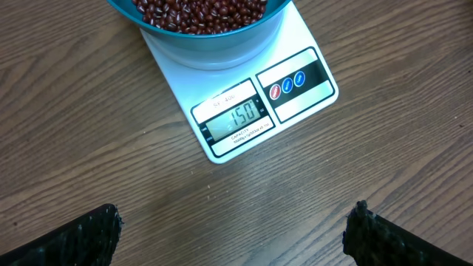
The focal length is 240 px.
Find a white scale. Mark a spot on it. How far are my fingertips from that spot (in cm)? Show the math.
Where the fingertips would meet: at (234, 218), depth ≈ 9.5 cm
White scale: at (247, 100), depth ≈ 23.7 cm
Forward = object depth - fingertip depth = 23.7 - 9.5 = 14.2 cm
Right of the fingertips ≈ 1.1 cm
Down from the fingertips ≈ -6.7 cm
Total distance = sqrt(forward^2 + right^2 + down^2) = sqrt(14.2^2 + 1.1^2 + (-6.7)^2) = 15.7 cm
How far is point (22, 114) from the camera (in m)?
0.244
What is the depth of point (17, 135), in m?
0.242
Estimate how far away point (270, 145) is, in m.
0.254
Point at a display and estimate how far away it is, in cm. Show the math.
Location: (242, 114)
Opposite edges: (210, 132), (256, 107)
Size in pixels = sqrt((256 - 210)^2 + (132 - 107)^2) = 52 px
Actual size ≈ 5.2 cm
Distance = focal length * actual size / size in pixels = 240 * 5.2 / 52 = 24.0 cm
